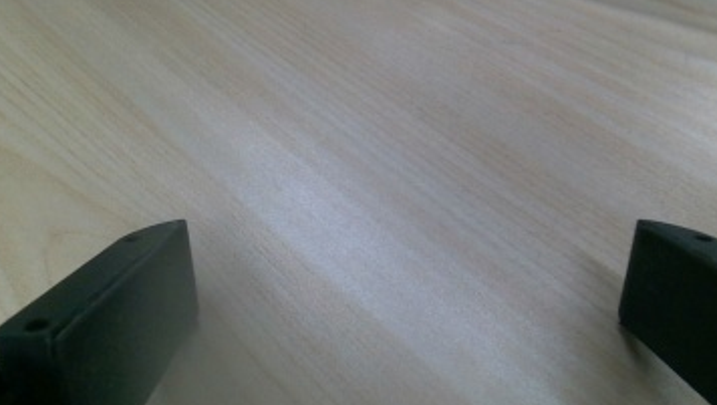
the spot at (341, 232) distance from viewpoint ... 106 millimetres.
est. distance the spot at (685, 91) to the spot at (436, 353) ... 105 millimetres.
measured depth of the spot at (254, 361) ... 92 millimetres.
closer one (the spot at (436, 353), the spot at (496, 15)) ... The spot at (436, 353).
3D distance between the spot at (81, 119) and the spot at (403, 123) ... 90 millimetres.
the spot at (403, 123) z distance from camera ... 120 millimetres.
